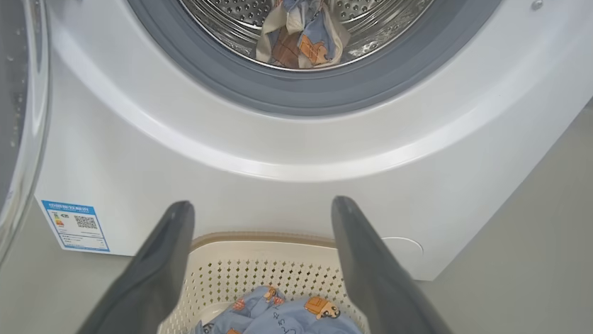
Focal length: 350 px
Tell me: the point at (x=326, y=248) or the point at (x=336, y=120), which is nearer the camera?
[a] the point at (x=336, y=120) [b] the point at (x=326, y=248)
a
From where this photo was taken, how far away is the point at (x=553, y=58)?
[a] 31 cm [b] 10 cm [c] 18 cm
a
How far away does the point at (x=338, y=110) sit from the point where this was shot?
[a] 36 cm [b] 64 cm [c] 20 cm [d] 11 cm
a
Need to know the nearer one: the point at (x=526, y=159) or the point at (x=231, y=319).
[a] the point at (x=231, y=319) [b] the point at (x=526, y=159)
b
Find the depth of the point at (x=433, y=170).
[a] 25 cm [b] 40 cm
b
